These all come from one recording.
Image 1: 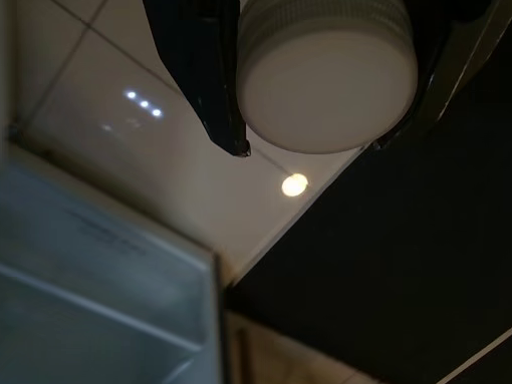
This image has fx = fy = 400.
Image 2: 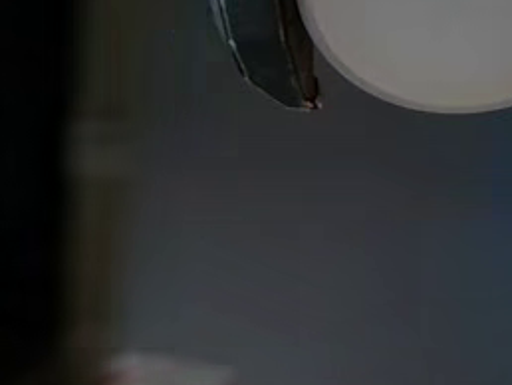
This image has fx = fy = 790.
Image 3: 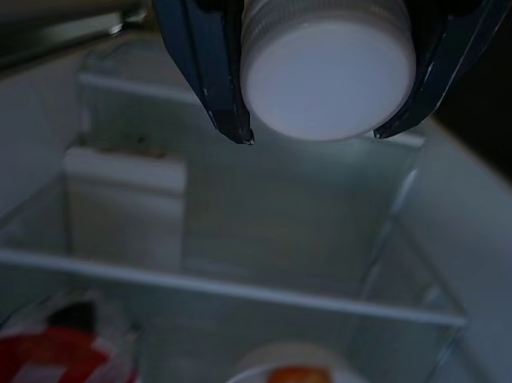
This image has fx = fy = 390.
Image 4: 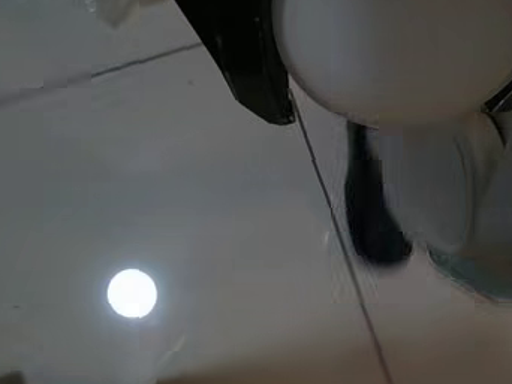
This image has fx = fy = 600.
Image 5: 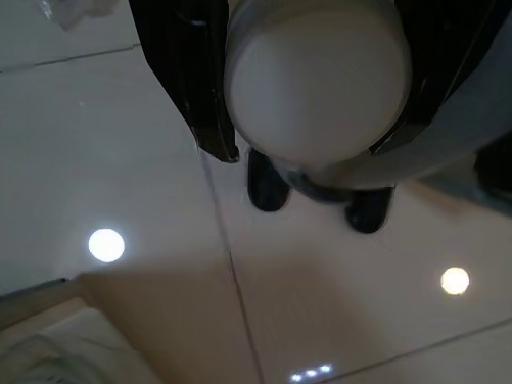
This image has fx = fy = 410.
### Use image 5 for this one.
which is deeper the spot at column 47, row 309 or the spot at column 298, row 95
The spot at column 47, row 309.

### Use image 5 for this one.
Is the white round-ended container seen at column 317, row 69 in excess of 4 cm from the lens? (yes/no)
Yes.

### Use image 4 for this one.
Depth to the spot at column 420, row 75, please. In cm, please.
7.8 cm.

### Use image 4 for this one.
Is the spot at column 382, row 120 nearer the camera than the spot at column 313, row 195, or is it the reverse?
The spot at column 382, row 120.

